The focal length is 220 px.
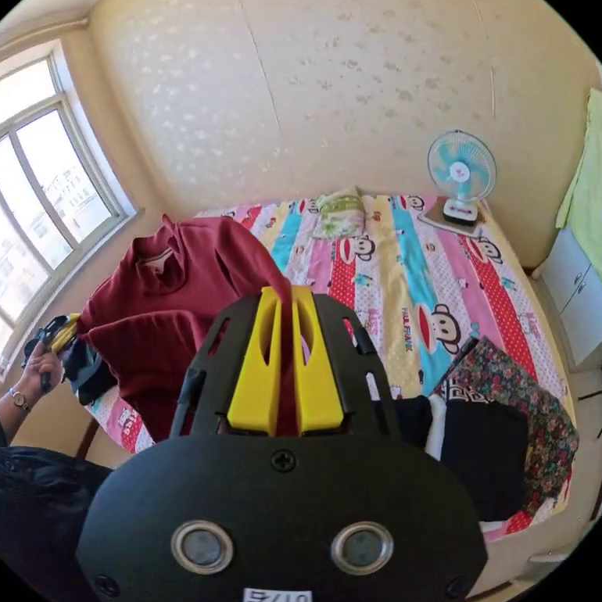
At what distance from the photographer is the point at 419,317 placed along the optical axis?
0.647 meters

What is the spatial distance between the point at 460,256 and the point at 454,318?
1.046 ft

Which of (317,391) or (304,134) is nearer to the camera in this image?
(317,391)

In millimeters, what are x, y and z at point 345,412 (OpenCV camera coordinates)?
(14, 35, 63)

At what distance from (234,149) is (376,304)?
125.8cm

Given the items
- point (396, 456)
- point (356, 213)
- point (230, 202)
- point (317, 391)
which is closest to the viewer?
point (396, 456)

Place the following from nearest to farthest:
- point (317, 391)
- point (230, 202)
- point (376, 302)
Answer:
point (317, 391)
point (376, 302)
point (230, 202)

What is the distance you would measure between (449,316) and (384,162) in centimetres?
89.8

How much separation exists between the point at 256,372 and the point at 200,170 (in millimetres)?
1706

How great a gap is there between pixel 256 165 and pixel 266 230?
0.477m

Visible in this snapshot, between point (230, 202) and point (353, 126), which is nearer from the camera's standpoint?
point (353, 126)

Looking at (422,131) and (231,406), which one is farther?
(422,131)

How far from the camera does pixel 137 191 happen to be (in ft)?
4.225

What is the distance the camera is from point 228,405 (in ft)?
0.203

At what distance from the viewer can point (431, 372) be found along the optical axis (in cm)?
53.5

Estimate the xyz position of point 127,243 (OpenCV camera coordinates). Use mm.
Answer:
(-1316, -433, 1287)

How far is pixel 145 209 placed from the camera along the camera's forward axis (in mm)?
1387

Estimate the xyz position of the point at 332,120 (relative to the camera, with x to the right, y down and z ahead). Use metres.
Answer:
(0.188, -0.948, 0.914)

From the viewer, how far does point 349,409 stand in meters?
0.064

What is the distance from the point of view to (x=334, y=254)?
917 millimetres

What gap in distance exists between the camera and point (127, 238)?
128.9 cm

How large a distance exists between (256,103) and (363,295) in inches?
46.75

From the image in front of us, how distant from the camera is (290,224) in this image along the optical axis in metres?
1.143
